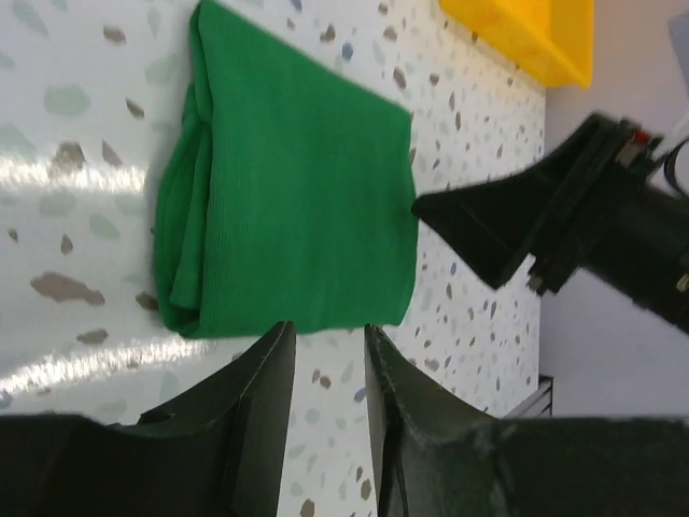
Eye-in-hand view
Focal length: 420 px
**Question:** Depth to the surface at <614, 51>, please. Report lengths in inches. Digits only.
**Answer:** 25.9

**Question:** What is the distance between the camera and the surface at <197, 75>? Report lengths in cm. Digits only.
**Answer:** 22.5

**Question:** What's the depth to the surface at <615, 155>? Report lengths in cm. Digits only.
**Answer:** 18.7

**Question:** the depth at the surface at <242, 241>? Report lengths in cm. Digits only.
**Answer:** 22.6

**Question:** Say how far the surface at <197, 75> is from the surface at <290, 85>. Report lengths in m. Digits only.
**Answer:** 0.061

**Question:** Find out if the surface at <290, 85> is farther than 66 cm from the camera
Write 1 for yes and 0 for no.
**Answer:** 0

